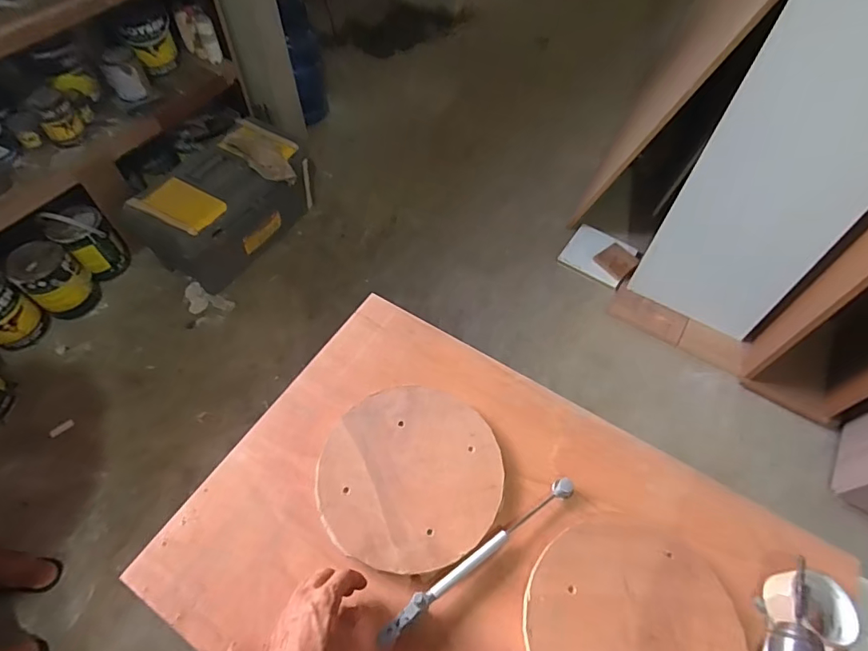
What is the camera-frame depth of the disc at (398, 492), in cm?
69.6
